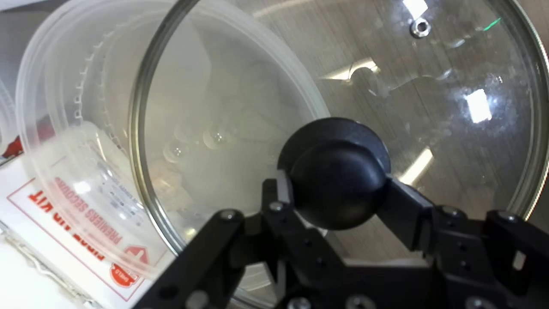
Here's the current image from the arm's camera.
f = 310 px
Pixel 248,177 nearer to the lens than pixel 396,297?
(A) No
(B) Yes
A
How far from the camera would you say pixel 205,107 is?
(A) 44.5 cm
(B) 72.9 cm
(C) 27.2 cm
C
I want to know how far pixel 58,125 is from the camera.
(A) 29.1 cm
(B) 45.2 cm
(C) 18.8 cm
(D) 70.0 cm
A
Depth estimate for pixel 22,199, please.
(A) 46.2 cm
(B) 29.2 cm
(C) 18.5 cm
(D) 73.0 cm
B
